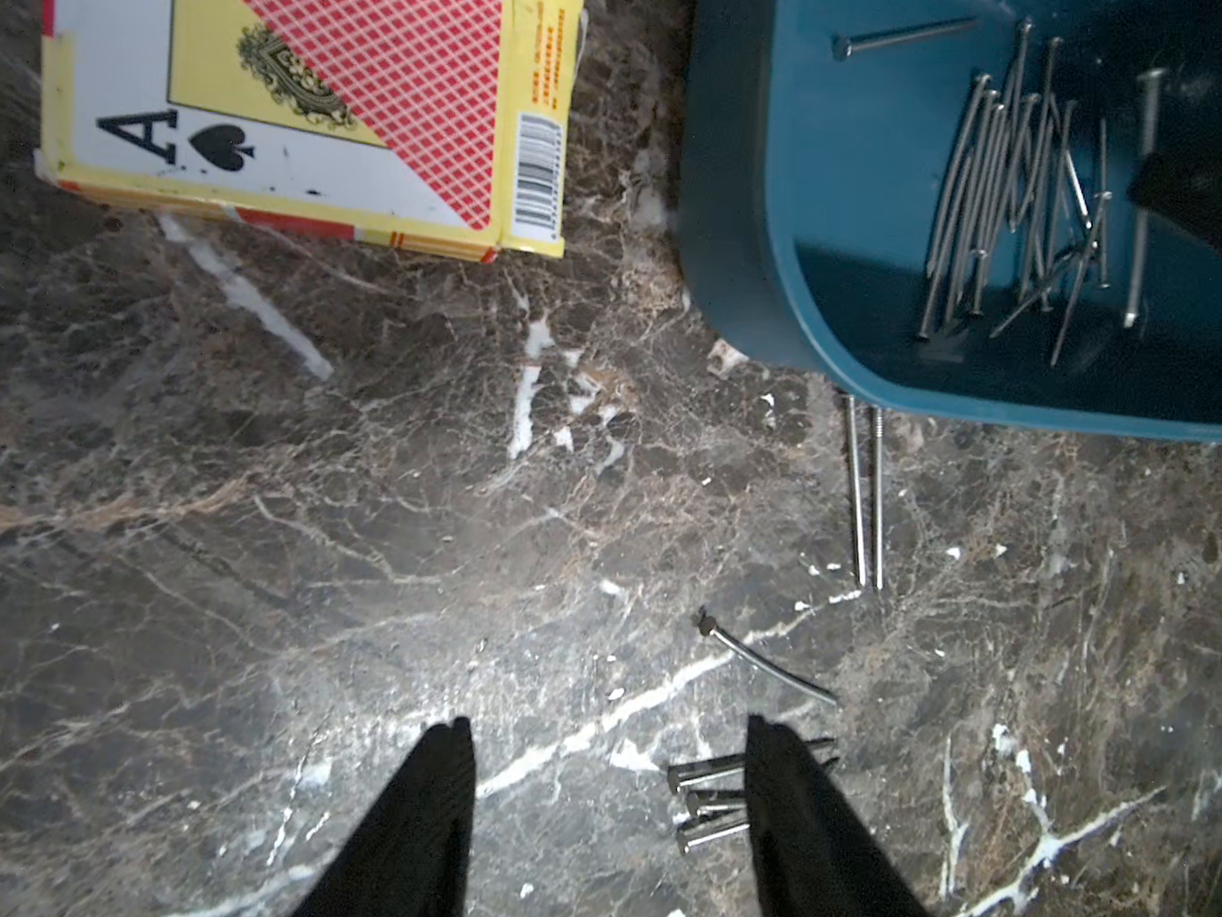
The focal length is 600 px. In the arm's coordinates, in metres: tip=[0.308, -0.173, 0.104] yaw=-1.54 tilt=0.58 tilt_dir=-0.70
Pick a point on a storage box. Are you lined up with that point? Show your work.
Storage box: at (299, 68)
Spot straight below the gripper: (491, 582)
Offset right in the picture ≈ -0.045 m
Offset up in the picture ≈ 0.120 m
Picture right, in the arm's axes = (cos(yaw), sin(yaw)) = (cos(-1.54), sin(-1.54)) = (0.031, -1.000)
Picture up, in the arm's axes = (-sin(yaw), cos(yaw)) = (1.000, 0.031)
Move = offset right × picture right + offset up × picture up = -0.045 × (0.031, -1.000) + 0.120 × (1.000, 0.031) = (0.119, 0.049) m
New position = tip + move = (0.308, -0.173) + (0.119, 0.049) = (0.427, -0.124) m
Length of the move = √(0.119² + 0.049²) = 0.129 m
Lined up (within 0.02 m)? 0.129 ≥ 0.02, so no
